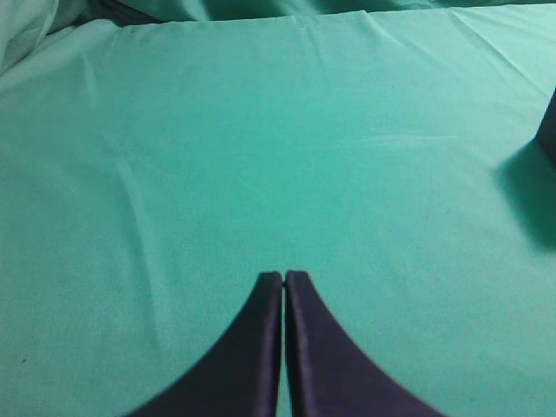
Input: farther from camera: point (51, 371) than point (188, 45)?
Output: no
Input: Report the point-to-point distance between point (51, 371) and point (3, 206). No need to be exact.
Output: 16 cm
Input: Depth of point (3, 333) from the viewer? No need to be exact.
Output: 27 cm
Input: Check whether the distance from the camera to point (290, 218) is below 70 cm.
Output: yes
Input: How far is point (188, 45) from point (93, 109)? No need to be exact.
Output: 16 cm
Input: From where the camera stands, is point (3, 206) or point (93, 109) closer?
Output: point (3, 206)
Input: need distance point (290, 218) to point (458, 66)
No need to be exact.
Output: 30 cm
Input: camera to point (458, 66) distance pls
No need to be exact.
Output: 48 cm
